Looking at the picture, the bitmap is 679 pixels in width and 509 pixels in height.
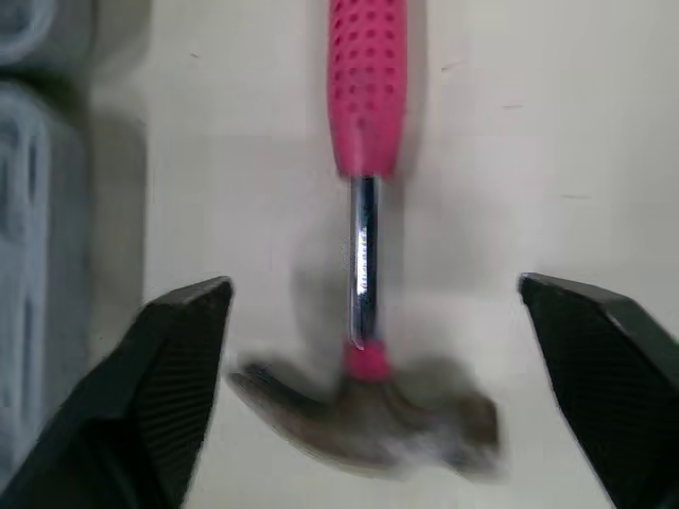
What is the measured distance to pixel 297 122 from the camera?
0.387 ft

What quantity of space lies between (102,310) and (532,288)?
0.12 metres

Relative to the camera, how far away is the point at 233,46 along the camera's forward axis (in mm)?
120

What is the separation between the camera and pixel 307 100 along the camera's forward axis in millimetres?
117

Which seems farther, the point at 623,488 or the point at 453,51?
the point at 453,51

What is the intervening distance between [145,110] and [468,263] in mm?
103

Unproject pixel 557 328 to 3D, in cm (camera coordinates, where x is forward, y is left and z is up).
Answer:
(8.5, -4.5, -1.4)

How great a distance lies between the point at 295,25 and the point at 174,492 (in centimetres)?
11.7

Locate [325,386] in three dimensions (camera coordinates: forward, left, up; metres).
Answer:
(0.117, 0.004, -0.036)

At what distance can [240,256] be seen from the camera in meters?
0.12

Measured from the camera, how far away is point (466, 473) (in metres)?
0.11

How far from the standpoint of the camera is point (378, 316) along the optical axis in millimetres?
111

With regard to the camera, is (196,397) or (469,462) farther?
(469,462)

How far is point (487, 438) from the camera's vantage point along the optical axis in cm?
10.2

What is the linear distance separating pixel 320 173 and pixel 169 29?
0.06 meters

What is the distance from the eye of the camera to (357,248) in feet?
0.36

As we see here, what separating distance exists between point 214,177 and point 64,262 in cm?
4.7

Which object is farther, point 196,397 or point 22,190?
point 22,190

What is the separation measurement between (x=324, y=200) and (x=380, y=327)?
3.8 cm

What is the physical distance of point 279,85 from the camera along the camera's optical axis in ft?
0.39

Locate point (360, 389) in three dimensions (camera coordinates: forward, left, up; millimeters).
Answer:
(108, -5, -34)
